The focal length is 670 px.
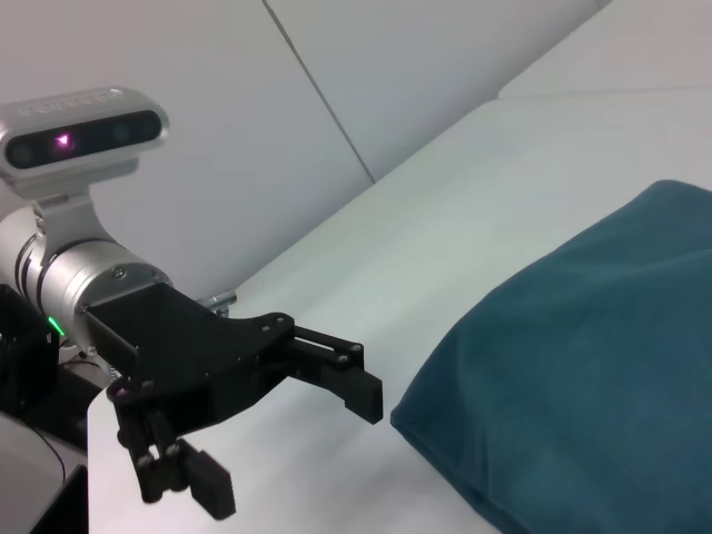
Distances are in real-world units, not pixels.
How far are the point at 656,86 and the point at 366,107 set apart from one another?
346mm

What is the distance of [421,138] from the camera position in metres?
0.863

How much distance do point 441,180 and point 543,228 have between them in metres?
0.213

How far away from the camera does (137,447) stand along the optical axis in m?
0.278

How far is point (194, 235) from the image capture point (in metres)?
0.785

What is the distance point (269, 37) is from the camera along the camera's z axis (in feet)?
2.475

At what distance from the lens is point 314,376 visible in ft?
1.058

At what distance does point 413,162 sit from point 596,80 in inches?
8.56

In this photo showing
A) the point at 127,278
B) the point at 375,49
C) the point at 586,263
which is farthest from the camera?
the point at 375,49

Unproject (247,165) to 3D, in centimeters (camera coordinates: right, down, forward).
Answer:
(-13.4, -12.3, 78.7)

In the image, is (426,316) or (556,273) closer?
(556,273)

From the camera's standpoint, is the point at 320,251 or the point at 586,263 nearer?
the point at 586,263

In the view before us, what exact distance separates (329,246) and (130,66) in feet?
0.914

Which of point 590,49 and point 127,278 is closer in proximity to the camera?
point 127,278

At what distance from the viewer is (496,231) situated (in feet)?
1.740

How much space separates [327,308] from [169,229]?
277 mm

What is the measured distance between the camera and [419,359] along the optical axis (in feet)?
1.448

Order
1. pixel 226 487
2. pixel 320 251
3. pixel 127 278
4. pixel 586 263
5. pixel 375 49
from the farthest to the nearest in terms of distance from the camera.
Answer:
1. pixel 375 49
2. pixel 320 251
3. pixel 586 263
4. pixel 127 278
5. pixel 226 487

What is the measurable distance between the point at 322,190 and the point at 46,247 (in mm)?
491

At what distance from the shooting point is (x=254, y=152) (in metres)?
0.786

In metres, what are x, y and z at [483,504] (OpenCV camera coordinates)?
(0.056, 0.108, 0.312)

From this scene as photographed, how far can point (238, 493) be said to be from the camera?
431 mm

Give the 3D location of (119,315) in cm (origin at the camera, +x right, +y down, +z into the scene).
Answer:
(-11.9, 2.2, 33.3)
